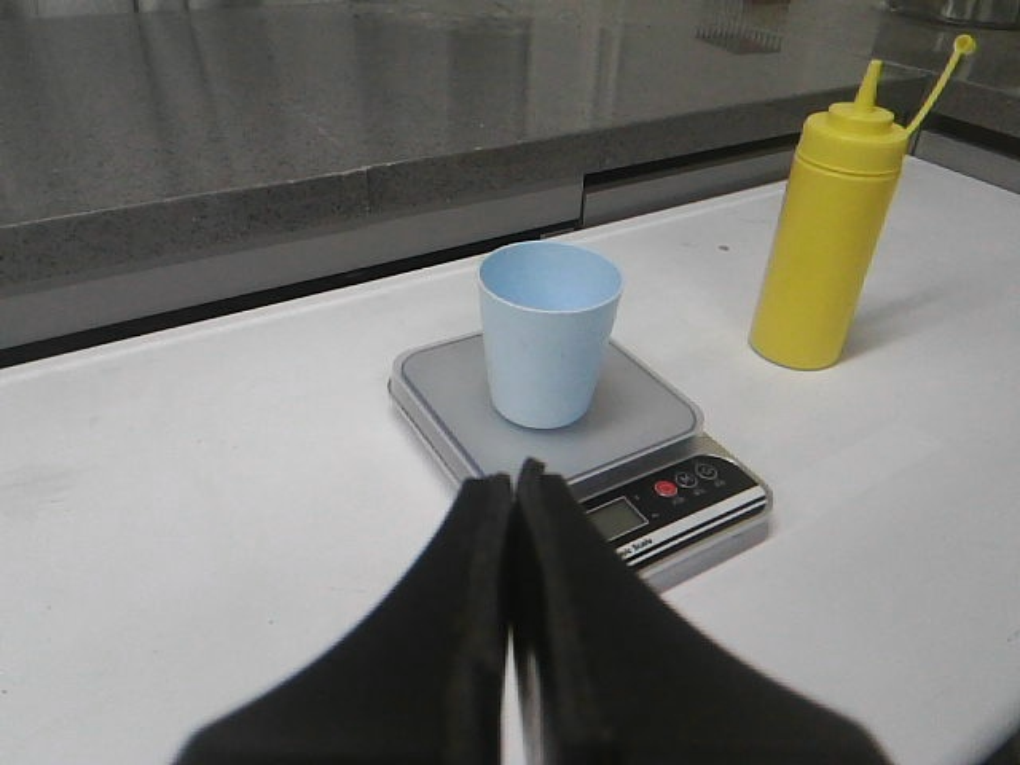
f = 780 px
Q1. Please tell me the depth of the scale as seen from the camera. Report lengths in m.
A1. 0.435

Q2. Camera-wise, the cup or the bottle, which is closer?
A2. cup

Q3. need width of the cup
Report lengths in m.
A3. 0.064

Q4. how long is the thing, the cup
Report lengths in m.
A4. 0.103

